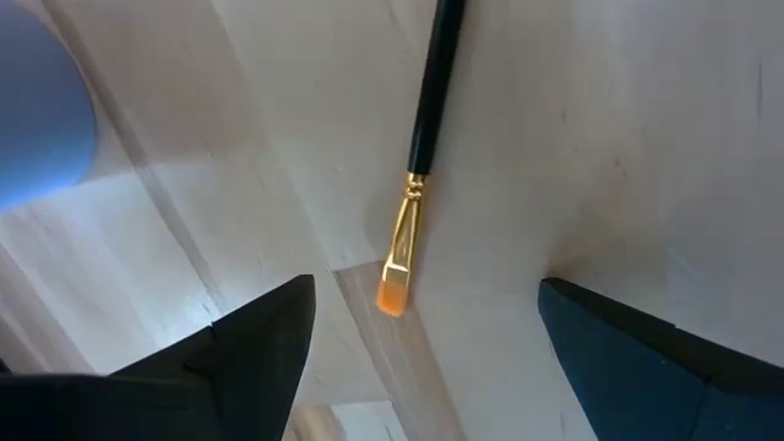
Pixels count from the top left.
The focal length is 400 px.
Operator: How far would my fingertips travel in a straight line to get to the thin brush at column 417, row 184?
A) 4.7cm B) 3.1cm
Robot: B
